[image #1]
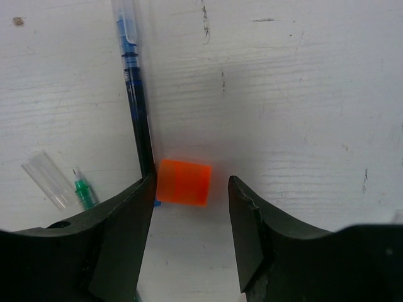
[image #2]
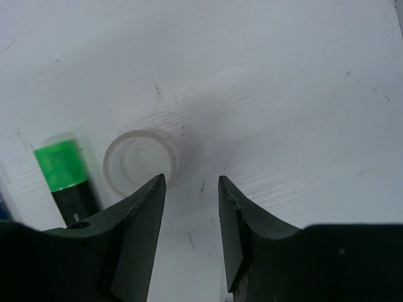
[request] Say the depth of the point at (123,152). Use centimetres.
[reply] 18.4 centimetres
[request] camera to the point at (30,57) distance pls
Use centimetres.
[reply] 17.5 centimetres
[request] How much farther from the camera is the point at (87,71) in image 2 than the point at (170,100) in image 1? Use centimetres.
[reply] 2.7 centimetres
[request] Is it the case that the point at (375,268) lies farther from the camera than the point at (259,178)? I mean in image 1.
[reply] no
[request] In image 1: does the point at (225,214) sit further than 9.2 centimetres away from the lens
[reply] yes
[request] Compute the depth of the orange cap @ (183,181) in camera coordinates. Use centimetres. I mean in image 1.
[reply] 14.9 centimetres
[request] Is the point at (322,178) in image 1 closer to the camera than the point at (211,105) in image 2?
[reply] yes
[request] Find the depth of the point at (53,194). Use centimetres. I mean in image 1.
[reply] 17.1 centimetres
